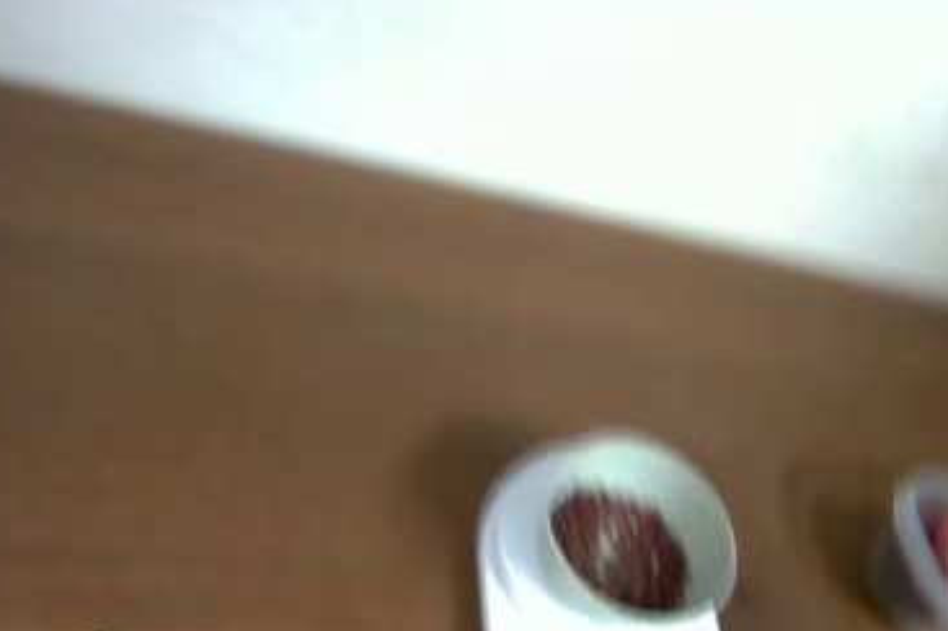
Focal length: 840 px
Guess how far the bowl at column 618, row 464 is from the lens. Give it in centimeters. 53.0 centimeters
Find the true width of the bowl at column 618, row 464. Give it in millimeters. 120 millimeters
